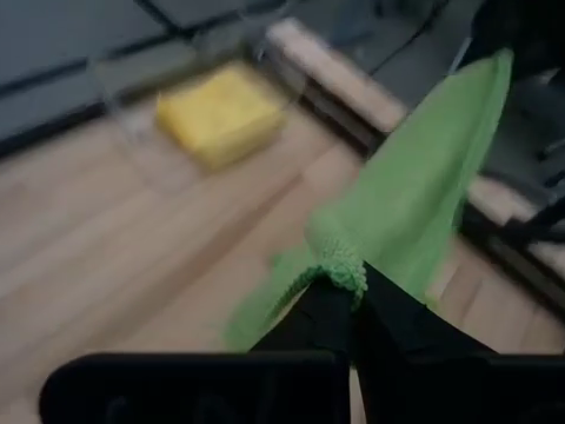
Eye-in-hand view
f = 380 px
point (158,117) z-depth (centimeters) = 58.8
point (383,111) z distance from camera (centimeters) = 72.6
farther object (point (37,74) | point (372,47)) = point (372,47)
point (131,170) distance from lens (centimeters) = 53.2
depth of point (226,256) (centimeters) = 49.5
